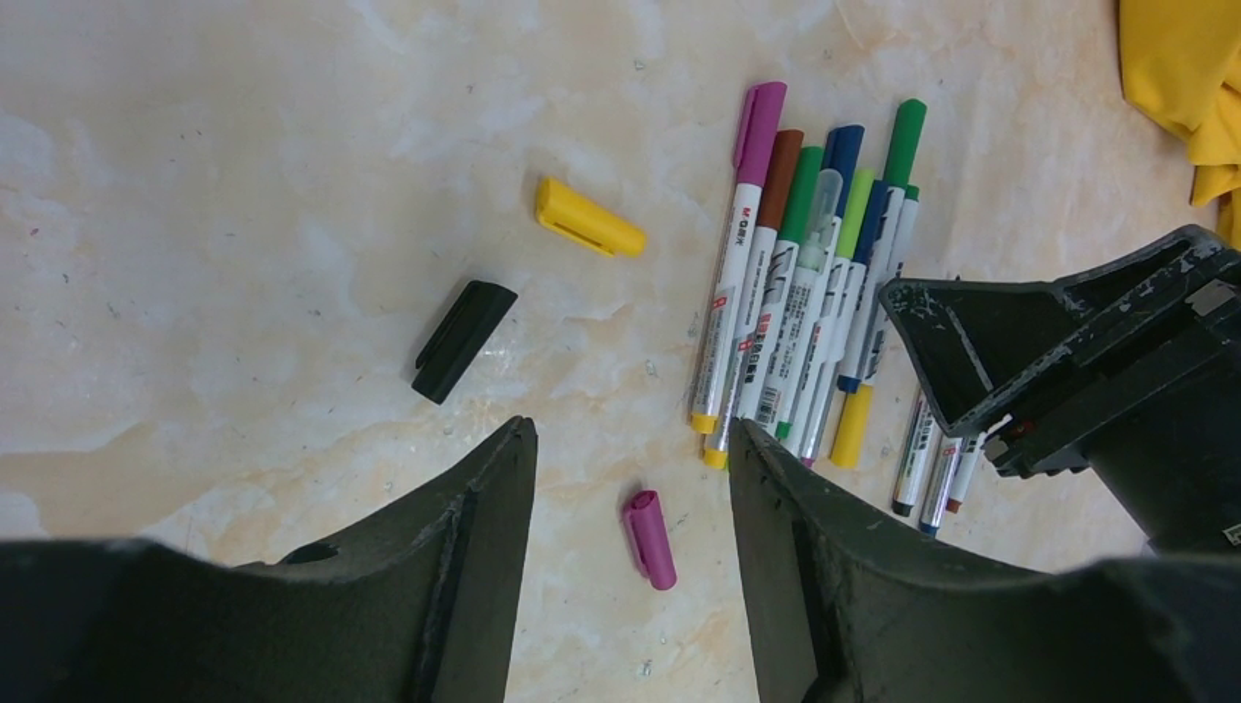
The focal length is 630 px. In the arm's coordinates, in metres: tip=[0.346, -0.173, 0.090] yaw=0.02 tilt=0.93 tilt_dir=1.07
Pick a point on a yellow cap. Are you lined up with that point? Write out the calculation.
Yellow cap: pixel (571, 216)
Where the gripper would land, going straight down: (506, 390)
Gap right in the image: about 0.018 m
Gap up in the image: about 0.057 m
Image right, in the arm's axes = (cos(yaw), sin(yaw)) = (cos(0.02), sin(0.02)) = (1.000, 0.020)
Image up, in the arm's axes = (-sin(yaw), cos(yaw)) = (-0.020, 1.000)
Move = gap right * image right + gap up * image up = 0.018 * (1.000, 0.020) + 0.057 * (-0.020, 1.000) = (0.017, 0.057) m
Goal = tip + move = (0.346, -0.173) + (0.017, 0.057) = (0.363, -0.116) m
Length of the move = sqrt(0.017^2 + 0.057^2) = 0.059 m
Lined up (within 0.02 m)? 0.059 >= 0.02, so no
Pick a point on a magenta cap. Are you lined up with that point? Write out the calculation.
Magenta cap: pixel (644, 516)
Where the gripper would land, going straight down: (506, 390)
Gap right in the image: about 0.052 m
Gap up in the image: about -0.053 m
Image right, in the arm's axes = (cos(yaw), sin(yaw)) = (cos(0.02), sin(0.02)) = (1.000, 0.020)
Image up, in the arm's axes = (-sin(yaw), cos(yaw)) = (-0.020, 1.000)
Move = gap right * image right + gap up * image up = 0.052 * (1.000, 0.020) + (-0.053) * (-0.020, 1.000) = (0.053, -0.052) m
Goal = tip + move = (0.346, -0.173) + (0.053, -0.052) = (0.399, -0.225) m
Length of the move = sqrt(0.053^2 + (-0.052)^2) = 0.074 m
Lined up (within 0.02 m)? 0.074 >= 0.02, so no
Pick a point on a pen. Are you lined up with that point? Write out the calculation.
Pen: pixel (764, 95)
Where the gripper would land, going straight down: (506, 390)
Gap right in the image: about 0.103 m
Gap up in the image: about 0.108 m
Image right, in the arm's axes = (cos(yaw), sin(yaw)) = (cos(0.02), sin(0.02)) = (1.000, 0.020)
Image up, in the arm's axes = (-sin(yaw), cos(yaw)) = (-0.020, 1.000)
Move = gap right * image right + gap up * image up = 0.103 * (1.000, 0.020) + 0.108 * (-0.020, 1.000) = (0.101, 0.110) m
Goal = tip + move = (0.346, -0.173) + (0.101, 0.110) = (0.447, -0.063) m
Length of the move = sqrt(0.101^2 + 0.110^2) = 0.149 m
Lined up (within 0.02 m)? 0.149 >= 0.02, so no
